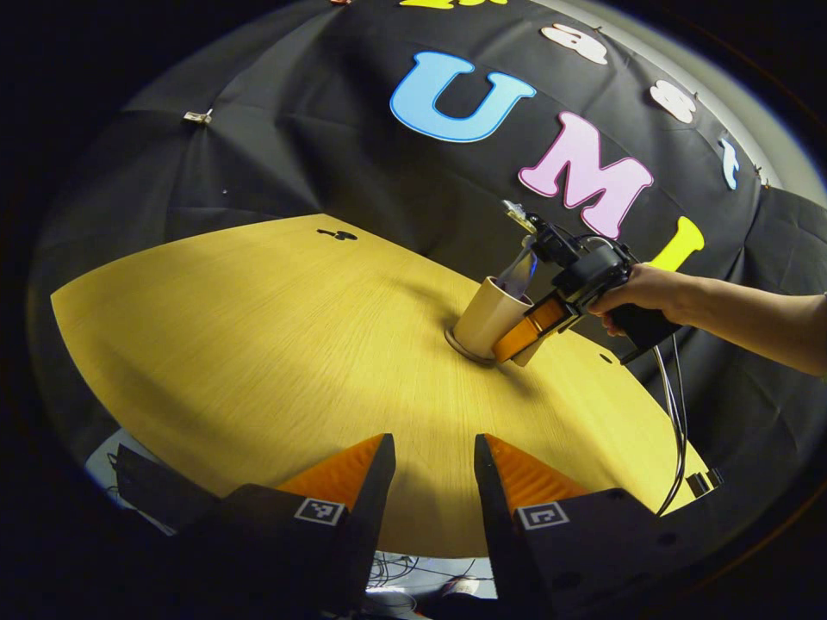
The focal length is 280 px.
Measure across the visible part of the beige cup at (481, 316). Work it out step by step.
Real size: about 6.5 cm
Edges: (467, 306), (506, 333)
Size in the image = sqrt((506 - 467)^2 + (333 - 306)^2) = 47 px
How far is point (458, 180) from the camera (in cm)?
61.1
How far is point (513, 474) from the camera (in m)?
0.102
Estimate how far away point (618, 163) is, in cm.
52.6
